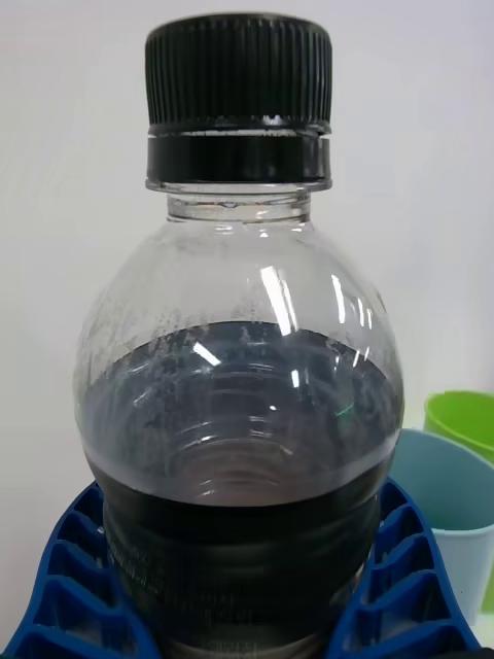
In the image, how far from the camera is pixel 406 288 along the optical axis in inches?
20.94

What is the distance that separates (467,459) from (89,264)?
0.411 m

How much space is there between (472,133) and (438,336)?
0.277 metres

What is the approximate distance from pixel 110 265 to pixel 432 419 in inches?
16.19

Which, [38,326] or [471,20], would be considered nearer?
[38,326]

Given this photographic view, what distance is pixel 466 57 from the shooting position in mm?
490

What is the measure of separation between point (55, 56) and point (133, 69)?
0.054 metres

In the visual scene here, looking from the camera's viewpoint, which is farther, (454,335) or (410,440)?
(454,335)

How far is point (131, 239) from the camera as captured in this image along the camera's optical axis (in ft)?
1.039

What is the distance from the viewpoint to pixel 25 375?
0.290m

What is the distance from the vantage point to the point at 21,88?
0.900 feet

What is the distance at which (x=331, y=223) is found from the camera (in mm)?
437

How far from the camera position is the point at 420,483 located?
461 mm

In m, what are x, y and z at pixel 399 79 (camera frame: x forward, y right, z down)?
(0.442, 0.170, -0.278)

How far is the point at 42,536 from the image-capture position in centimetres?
32.5

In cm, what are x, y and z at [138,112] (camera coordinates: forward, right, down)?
(30.7, -8.2, -16.7)

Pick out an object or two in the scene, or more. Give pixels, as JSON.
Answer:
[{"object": "ridged black cap", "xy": [240, 96]}]

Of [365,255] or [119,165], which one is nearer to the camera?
[119,165]
